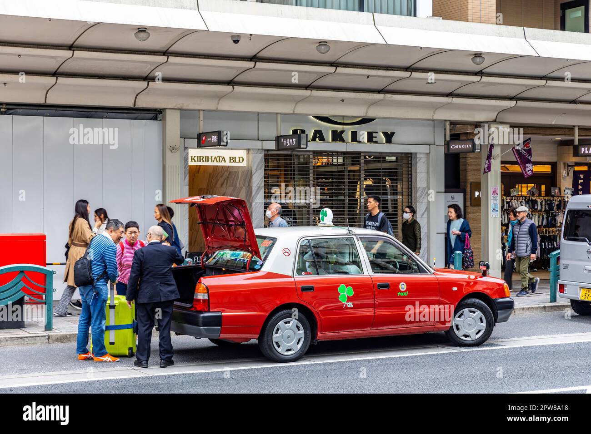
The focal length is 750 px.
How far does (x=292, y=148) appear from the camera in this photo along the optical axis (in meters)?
14.8

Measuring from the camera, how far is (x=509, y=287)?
53.8 feet

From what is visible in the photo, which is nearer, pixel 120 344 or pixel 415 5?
pixel 120 344

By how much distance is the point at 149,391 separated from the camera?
7.48 meters

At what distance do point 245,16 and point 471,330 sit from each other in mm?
6213

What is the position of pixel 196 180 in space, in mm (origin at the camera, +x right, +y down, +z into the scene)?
(-2070, -772, 15688)

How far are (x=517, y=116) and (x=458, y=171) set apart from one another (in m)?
2.03

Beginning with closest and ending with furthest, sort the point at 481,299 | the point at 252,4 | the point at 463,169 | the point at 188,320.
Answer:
the point at 188,320
the point at 481,299
the point at 252,4
the point at 463,169

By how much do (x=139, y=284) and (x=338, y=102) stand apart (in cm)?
888

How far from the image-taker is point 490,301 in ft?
33.0

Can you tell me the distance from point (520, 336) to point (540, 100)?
880 centimetres

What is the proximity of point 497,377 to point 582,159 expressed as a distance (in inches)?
614

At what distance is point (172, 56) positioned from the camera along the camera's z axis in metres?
13.3

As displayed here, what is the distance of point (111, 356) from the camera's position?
9219 millimetres

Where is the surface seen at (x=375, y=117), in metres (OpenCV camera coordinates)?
(1.82, -2.27, 17.09)

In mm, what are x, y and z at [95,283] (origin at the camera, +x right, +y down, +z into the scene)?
(-2385, 790, 8984)

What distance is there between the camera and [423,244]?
1795 centimetres

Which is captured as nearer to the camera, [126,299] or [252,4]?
[126,299]

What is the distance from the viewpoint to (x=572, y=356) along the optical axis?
372 inches

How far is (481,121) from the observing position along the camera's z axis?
18359 mm

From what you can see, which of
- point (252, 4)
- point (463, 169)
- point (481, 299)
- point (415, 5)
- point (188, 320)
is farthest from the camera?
point (463, 169)

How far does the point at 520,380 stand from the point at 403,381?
1.24 m

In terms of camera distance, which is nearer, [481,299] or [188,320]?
[188,320]
